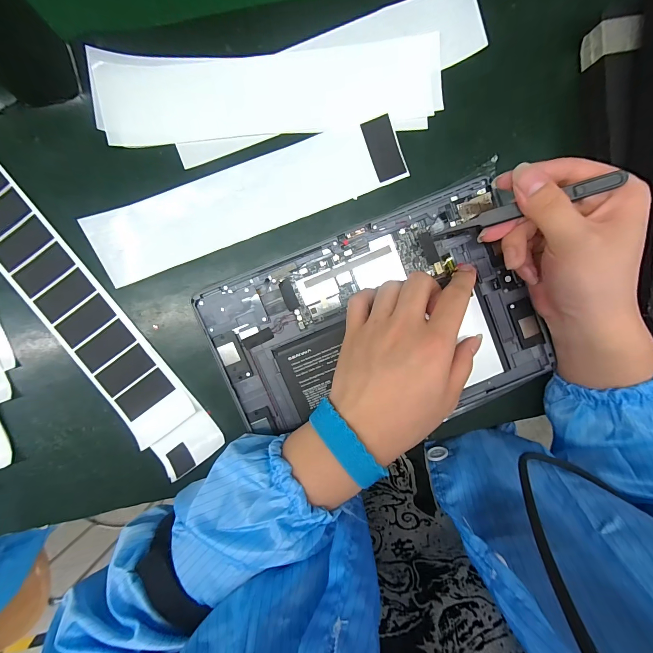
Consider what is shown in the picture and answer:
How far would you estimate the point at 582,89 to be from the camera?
269mm

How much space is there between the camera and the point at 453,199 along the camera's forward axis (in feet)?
0.836

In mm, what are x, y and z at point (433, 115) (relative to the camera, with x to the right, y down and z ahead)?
(90, -177, 268)

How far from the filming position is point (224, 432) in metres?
0.282

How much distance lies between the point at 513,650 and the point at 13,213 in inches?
18.15

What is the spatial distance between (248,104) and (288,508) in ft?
1.010

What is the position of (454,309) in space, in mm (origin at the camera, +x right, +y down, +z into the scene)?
(82, -11, 202)

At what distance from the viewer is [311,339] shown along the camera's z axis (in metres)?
0.256

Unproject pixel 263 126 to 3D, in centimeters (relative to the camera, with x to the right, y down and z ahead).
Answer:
(-5.3, -16.8, 26.9)

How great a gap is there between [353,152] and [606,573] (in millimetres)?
325

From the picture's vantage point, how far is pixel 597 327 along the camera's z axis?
8.20 inches

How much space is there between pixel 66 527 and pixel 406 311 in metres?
0.875

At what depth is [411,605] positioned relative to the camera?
198 mm

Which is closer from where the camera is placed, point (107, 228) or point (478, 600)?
point (478, 600)

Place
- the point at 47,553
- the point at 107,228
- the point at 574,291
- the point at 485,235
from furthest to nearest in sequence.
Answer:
the point at 47,553 > the point at 107,228 > the point at 485,235 > the point at 574,291

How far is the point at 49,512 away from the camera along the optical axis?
0.291 m

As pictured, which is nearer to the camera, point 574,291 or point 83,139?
point 574,291

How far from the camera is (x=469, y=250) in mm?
256

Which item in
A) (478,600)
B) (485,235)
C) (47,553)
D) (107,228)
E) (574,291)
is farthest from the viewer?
(47,553)

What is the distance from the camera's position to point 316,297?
9.93 inches

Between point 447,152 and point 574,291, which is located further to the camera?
point 447,152

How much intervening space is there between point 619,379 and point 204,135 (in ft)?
1.217

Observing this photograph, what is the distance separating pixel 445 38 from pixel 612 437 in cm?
33.9
